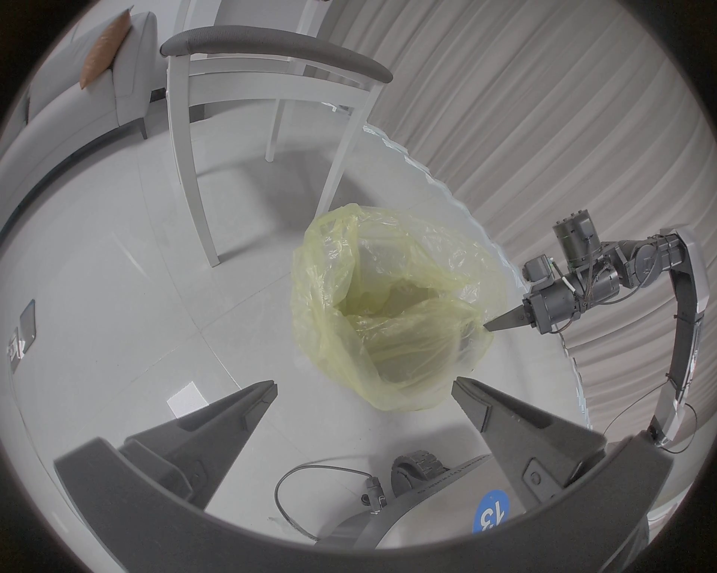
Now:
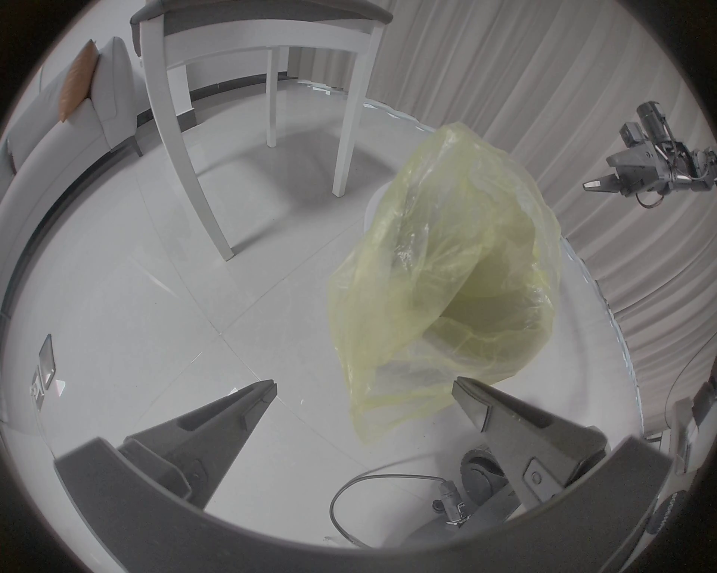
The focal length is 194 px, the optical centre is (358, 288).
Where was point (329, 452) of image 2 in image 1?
[280, 441]
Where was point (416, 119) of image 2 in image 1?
[407, 151]
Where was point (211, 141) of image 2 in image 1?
[214, 141]
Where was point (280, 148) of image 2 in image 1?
[276, 164]
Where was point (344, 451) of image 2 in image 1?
[292, 442]
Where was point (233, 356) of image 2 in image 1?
[209, 351]
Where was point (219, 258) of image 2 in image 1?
[206, 263]
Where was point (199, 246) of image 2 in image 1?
[189, 248]
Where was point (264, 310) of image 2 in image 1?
[240, 316]
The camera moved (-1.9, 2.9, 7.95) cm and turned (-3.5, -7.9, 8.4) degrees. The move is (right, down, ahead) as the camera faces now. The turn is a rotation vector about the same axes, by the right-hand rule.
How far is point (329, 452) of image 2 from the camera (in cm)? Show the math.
Same point in image 1: (280, 441)
Lens distortion: too large to triangulate
Depth by eye ≈ 25.8 cm
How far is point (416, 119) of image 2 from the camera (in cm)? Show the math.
Same point in image 1: (407, 151)
Lens distortion: too large to triangulate
Depth by eye ≈ 102.4 cm
